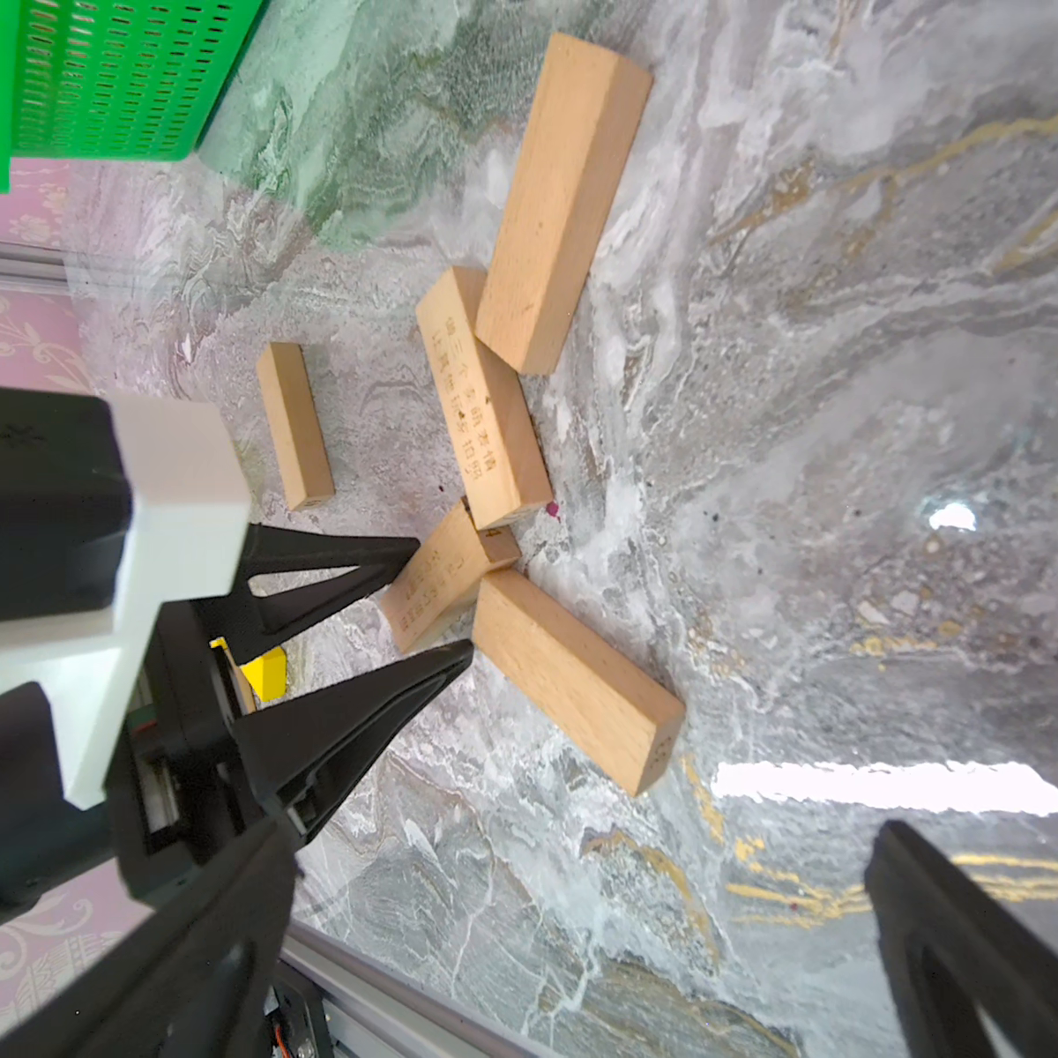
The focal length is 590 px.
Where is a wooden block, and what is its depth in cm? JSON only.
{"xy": [593, 90], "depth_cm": 14.0}
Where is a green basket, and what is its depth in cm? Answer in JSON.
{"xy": [82, 78], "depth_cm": 26.8}
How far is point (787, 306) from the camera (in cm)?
13.0
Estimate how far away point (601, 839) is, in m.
0.19
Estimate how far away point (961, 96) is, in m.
0.10
